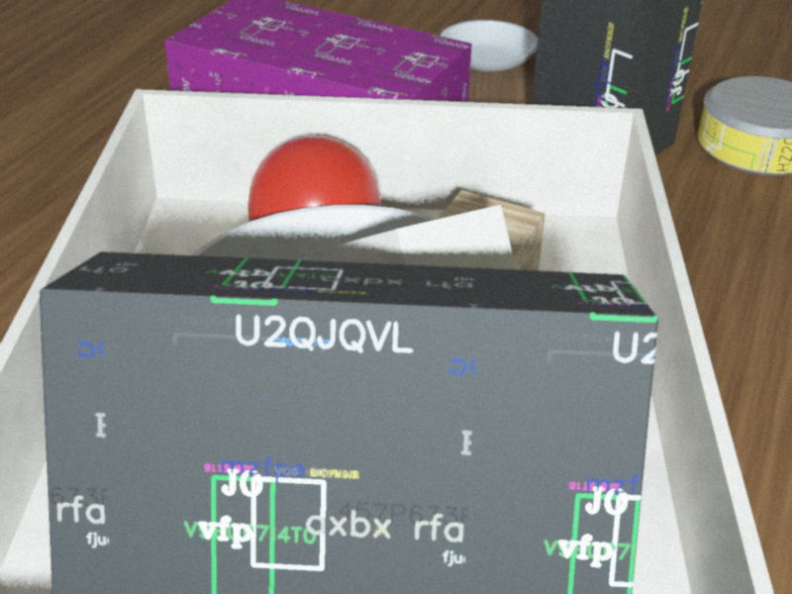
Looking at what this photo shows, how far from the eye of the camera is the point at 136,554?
1.199ft

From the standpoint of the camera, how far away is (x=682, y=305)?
0.491 metres

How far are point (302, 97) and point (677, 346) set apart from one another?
27.5 centimetres

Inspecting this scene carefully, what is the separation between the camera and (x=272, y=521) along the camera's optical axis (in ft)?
1.183

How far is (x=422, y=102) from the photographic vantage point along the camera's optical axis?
0.643 m

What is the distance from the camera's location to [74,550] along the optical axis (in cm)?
36.6

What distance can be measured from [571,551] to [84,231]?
0.309 m

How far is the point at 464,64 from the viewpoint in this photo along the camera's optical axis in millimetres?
742

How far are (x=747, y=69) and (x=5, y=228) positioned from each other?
56.6 centimetres

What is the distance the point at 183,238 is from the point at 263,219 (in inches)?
4.79

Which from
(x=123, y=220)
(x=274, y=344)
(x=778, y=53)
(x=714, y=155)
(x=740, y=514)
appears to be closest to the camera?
(x=274, y=344)

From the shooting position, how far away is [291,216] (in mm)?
553

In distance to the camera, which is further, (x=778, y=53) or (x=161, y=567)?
(x=778, y=53)

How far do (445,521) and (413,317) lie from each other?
70 mm

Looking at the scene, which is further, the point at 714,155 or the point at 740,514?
the point at 714,155

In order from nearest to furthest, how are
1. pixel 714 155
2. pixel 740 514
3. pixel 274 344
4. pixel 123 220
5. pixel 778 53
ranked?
1. pixel 274 344
2. pixel 740 514
3. pixel 123 220
4. pixel 714 155
5. pixel 778 53

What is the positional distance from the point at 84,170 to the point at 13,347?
0.928ft

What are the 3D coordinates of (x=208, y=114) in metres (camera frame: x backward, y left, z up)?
(-0.652, 0.112, 0.109)

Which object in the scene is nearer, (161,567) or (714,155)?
(161,567)

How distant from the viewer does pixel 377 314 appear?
0.343 meters

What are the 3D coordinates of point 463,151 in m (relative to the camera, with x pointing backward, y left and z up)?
(-0.658, -0.041, 0.087)

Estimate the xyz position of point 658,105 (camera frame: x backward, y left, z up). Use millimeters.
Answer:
(-718, -173, 126)

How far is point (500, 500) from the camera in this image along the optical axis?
1.167 feet
